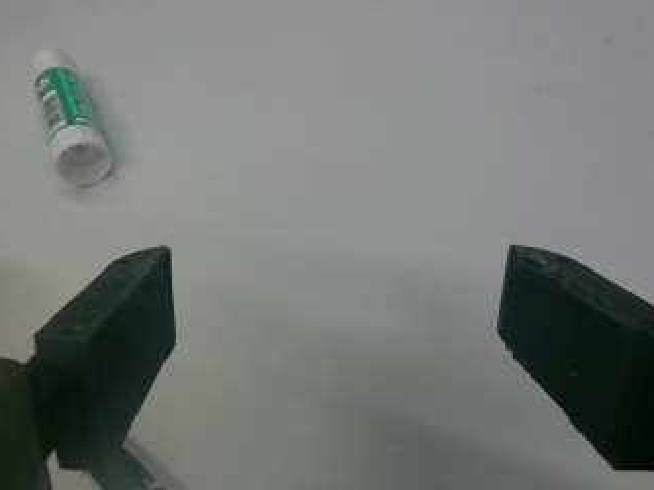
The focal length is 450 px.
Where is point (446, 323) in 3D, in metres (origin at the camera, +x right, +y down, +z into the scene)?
(0.040, 0.027, 0.153)

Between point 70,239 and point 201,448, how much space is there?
0.114 meters

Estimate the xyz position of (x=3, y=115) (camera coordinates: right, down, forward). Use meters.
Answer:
(-0.195, -0.078, 0.252)

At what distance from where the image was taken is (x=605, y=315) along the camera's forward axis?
7.2 cm

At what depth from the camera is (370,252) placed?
17.2cm

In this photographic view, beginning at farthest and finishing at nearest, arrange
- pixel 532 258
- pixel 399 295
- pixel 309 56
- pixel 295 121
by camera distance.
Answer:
pixel 309 56 → pixel 295 121 → pixel 399 295 → pixel 532 258

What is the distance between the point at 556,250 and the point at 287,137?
0.125 metres

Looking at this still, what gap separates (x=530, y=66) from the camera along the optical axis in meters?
0.224

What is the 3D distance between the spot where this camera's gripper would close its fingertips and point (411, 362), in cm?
5.4

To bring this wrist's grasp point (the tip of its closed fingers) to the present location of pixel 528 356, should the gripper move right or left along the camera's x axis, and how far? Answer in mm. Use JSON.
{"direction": "right", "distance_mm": 39}

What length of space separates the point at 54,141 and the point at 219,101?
8.5 cm

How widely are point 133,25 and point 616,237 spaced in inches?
12.10

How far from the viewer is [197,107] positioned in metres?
0.235

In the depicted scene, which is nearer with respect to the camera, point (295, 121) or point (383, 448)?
point (383, 448)

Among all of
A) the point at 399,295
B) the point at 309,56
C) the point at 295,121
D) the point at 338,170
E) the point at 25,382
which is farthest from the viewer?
the point at 309,56

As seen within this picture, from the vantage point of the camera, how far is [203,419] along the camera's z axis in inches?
5.59

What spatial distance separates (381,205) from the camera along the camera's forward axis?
18.5 cm

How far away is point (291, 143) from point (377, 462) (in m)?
0.141

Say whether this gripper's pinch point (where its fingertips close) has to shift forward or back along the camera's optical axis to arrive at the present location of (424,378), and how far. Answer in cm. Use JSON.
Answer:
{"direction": "forward", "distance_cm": 3.1}

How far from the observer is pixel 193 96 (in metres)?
0.240

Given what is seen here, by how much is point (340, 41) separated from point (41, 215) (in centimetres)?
18.3

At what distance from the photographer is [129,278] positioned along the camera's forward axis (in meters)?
0.078

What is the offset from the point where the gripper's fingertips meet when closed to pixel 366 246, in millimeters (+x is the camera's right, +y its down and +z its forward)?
(14, -6, 61)

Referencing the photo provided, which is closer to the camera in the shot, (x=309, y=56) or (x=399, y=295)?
(x=399, y=295)

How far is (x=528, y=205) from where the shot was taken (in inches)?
7.00

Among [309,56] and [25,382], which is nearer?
[25,382]

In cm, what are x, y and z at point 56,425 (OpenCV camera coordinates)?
(-4.0, 2.7, 6.3)
